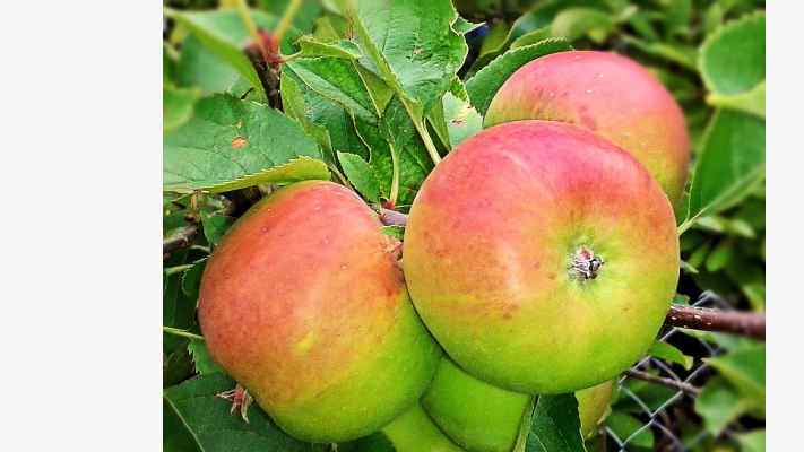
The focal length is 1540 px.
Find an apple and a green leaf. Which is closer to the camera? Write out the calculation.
Apple: at (541, 257), depth ≈ 42.4 cm
Green leaf: at (238, 148), depth ≈ 48.0 cm
Depths: 42.4 < 48.0
Answer: apple
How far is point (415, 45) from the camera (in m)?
0.50
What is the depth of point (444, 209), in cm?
43.3
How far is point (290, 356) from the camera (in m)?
0.45
